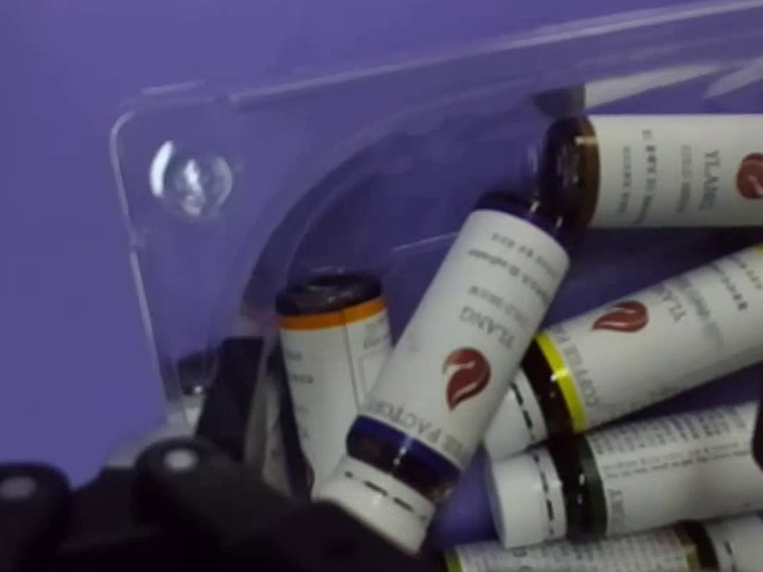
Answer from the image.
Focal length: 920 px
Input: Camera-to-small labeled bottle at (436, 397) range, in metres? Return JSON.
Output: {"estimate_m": 0.17}
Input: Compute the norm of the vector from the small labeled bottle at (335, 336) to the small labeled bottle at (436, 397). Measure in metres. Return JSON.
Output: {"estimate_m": 0.03}
